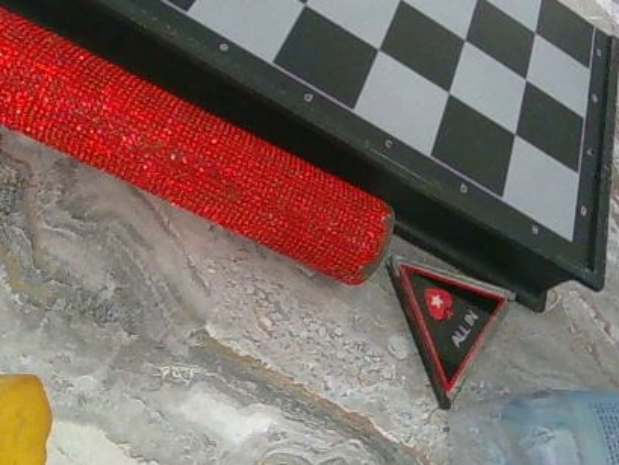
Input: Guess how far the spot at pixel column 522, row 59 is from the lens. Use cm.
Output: 30.8 cm
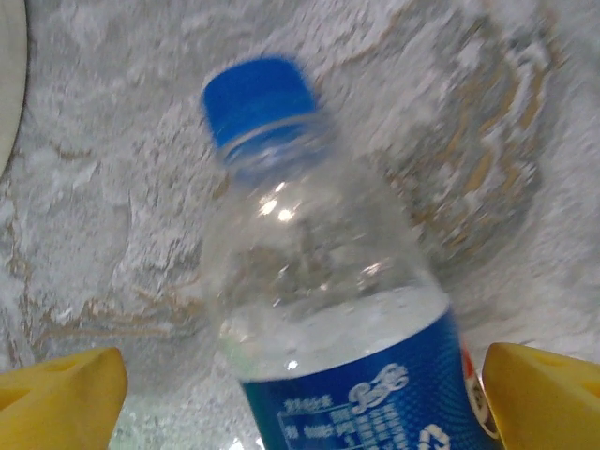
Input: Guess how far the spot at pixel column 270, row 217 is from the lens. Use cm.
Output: 12.4 cm
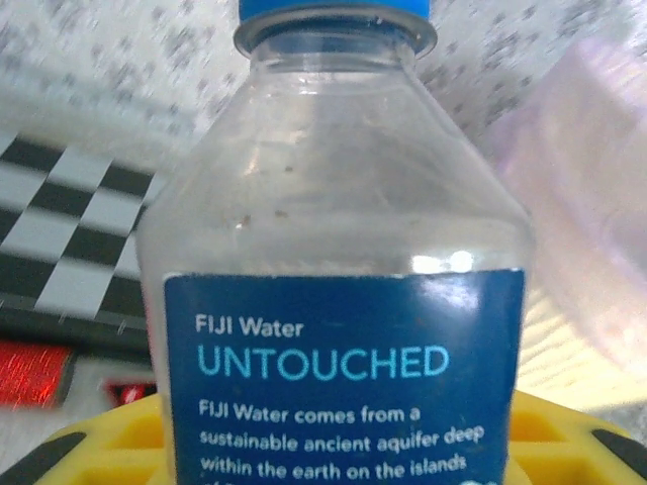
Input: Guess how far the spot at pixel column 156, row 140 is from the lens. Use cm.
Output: 47.7 cm
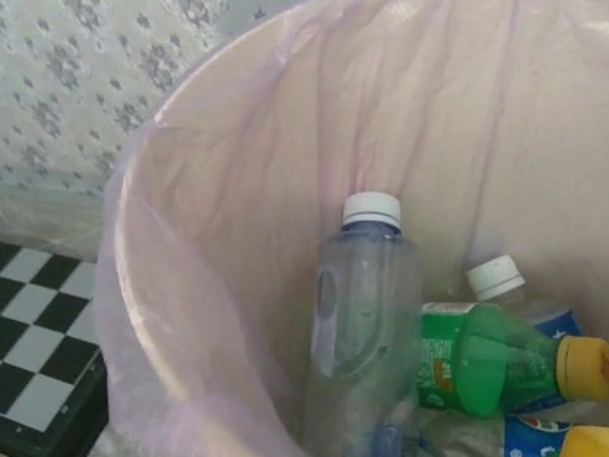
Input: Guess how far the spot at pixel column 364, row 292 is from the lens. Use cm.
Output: 30.1 cm
